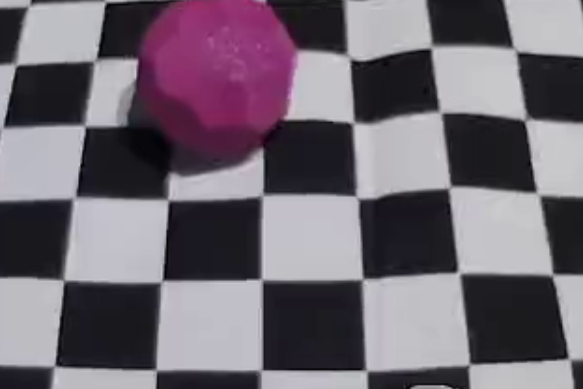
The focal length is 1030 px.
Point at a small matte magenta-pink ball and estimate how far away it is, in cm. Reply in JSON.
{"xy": [215, 68], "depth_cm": 19.6}
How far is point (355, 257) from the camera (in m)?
0.208
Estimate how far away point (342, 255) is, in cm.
20.8
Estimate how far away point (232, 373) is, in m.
0.193
